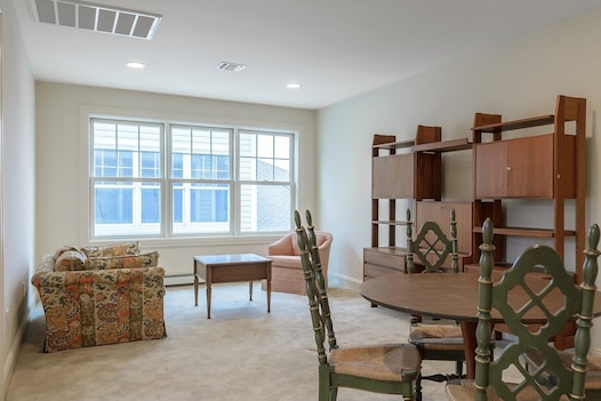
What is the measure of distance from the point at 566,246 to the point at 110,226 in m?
5.24

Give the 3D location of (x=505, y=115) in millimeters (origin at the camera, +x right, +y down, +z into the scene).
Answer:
(1773, -731, 3958)

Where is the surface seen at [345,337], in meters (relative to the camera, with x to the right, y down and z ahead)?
(0.38, 1.14, 3.87)

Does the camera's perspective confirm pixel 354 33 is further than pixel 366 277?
No

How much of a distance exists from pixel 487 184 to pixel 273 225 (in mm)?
3890

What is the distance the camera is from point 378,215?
5.67m

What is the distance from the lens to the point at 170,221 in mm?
6434

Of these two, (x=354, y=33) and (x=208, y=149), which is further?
(x=208, y=149)

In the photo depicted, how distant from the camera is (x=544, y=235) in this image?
323 cm

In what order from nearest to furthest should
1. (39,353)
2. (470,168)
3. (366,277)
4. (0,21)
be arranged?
(0,21), (39,353), (470,168), (366,277)

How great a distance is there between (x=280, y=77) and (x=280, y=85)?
369 mm

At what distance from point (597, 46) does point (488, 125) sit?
899 millimetres

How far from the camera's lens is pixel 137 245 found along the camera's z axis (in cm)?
498

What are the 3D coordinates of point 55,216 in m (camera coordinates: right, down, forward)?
(-2.94, 0.19, 5.80)

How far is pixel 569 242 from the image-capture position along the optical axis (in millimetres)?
3339

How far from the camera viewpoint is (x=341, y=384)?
196 cm

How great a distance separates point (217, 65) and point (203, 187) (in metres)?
2.24

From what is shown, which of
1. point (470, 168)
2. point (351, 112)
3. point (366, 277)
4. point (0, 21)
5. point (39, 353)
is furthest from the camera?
point (351, 112)

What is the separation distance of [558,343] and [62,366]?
3.38m

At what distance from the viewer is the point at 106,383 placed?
9.75 feet

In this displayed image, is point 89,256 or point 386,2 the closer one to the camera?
point 386,2

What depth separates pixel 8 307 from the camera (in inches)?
125

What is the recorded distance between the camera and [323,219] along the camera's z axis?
22.9ft
